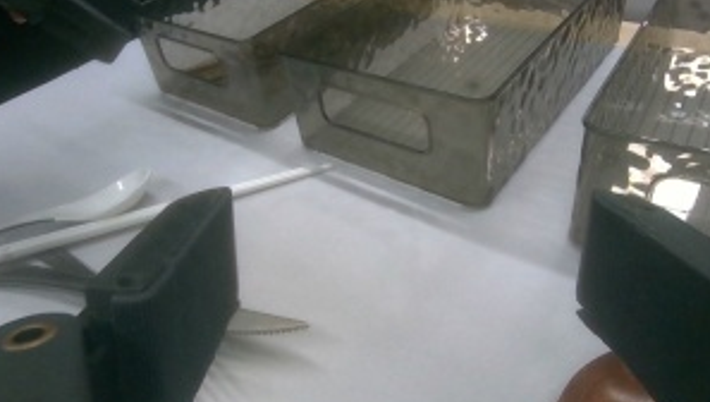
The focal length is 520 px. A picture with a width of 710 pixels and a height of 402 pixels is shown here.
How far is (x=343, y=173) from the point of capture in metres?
0.36

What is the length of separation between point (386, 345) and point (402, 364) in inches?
0.51

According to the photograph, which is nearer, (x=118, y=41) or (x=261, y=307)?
(x=261, y=307)

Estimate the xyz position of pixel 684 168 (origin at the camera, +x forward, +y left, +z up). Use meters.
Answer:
(0.217, -0.140, 0.014)

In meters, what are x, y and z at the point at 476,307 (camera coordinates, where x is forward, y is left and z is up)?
(0.261, -0.061, -0.053)

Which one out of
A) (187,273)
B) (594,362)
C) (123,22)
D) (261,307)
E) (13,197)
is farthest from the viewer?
(13,197)

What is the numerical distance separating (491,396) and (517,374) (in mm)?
16

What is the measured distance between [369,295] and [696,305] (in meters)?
0.21

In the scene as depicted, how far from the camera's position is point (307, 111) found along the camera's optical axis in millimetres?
356

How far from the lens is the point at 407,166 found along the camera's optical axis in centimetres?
32.4

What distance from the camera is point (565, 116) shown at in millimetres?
371

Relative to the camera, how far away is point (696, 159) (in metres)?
0.21

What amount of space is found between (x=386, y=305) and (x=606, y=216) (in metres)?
0.19

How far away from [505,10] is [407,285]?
0.33 metres

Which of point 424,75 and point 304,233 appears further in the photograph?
point 424,75

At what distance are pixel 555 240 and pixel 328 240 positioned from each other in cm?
12.9

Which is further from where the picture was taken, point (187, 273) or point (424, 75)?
point (424, 75)

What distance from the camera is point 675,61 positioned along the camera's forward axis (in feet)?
1.33

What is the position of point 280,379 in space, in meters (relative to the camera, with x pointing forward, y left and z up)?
(0.247, 0.035, -0.084)

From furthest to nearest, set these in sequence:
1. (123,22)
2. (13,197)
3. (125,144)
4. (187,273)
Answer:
(125,144), (13,197), (123,22), (187,273)

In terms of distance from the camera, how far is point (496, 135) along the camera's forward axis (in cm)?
28.2

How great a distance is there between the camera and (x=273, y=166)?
0.38m

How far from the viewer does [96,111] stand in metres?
0.47
